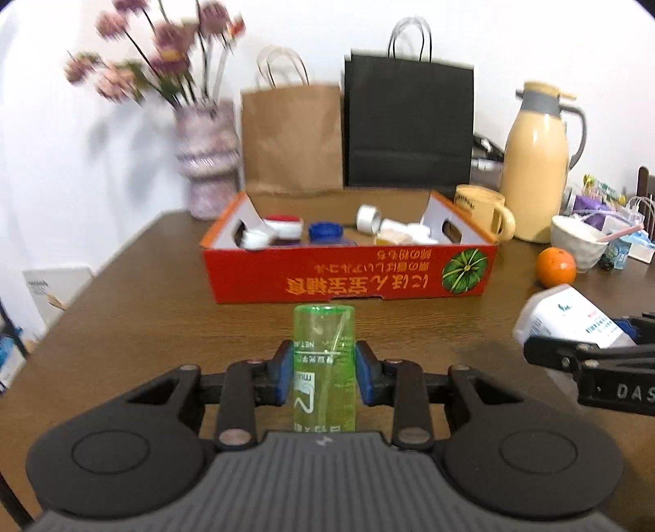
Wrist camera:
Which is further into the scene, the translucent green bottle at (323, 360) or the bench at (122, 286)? The bench
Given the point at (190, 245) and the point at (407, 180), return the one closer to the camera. The point at (190, 245)
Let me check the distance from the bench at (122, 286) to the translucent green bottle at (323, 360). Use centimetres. 37.5 cm
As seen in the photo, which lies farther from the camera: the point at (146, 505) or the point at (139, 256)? The point at (139, 256)
